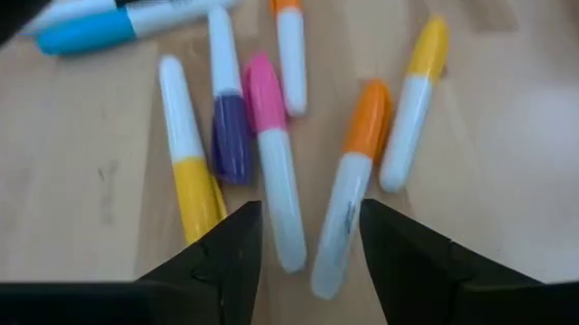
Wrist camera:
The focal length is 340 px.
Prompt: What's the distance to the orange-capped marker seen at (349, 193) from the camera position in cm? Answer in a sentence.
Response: The orange-capped marker seen at (349, 193) sits about 12.0 cm away.

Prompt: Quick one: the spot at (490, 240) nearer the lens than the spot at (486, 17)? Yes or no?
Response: yes

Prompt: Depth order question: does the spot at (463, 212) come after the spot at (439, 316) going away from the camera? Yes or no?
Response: yes

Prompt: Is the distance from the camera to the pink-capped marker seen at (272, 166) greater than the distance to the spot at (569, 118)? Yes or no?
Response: no

